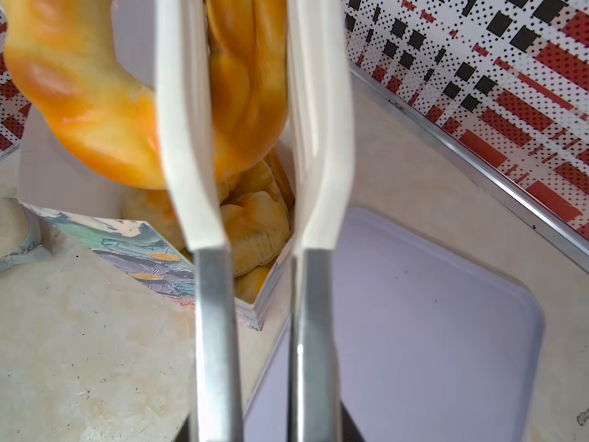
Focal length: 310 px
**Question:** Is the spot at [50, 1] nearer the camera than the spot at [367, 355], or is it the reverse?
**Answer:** the spot at [50, 1]

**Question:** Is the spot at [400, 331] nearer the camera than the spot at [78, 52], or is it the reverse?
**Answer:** the spot at [78, 52]

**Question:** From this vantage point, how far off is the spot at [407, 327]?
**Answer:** approximately 376 millimeters

